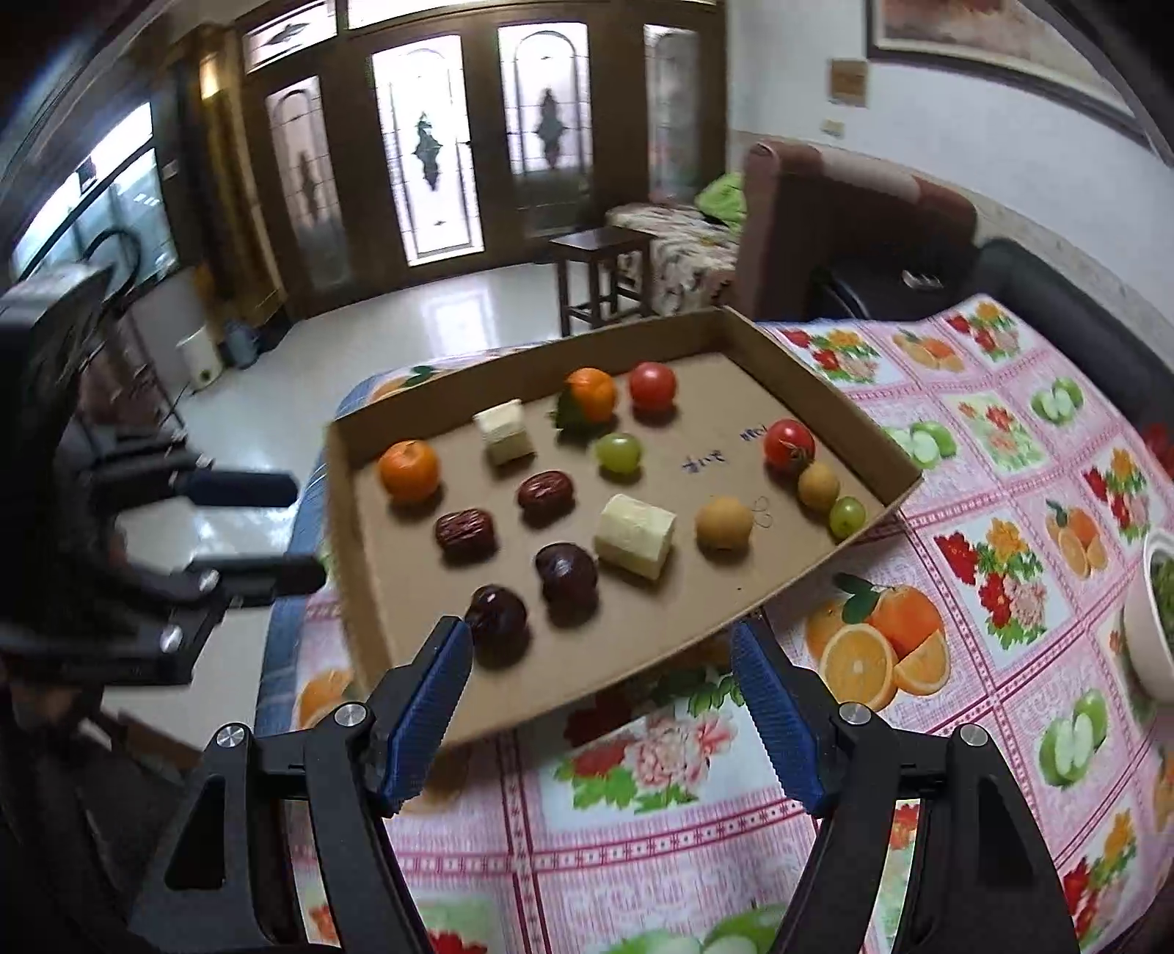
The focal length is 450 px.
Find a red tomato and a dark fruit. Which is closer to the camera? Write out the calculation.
Red tomato: pixel (650, 382), depth ≈ 27.2 cm
Dark fruit: pixel (495, 614), depth ≈ 18.4 cm
Compare the depths: 18.4 < 27.2
Answer: dark fruit
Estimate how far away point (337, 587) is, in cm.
17.0
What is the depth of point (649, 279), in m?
1.798
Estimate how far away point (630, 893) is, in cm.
12.5
